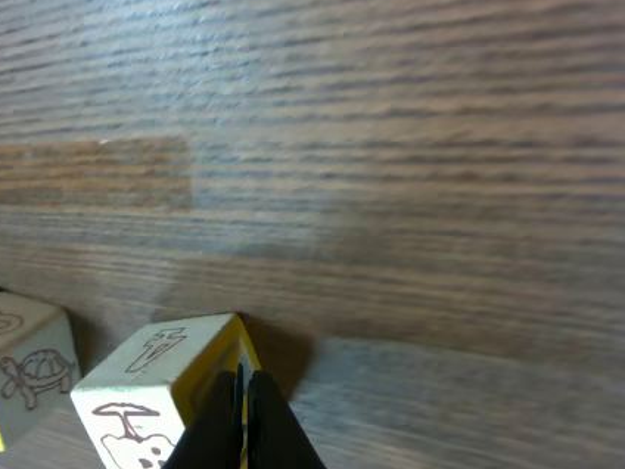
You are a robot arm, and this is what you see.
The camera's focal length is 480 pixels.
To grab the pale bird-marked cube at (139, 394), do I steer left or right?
Going by the photo, left.
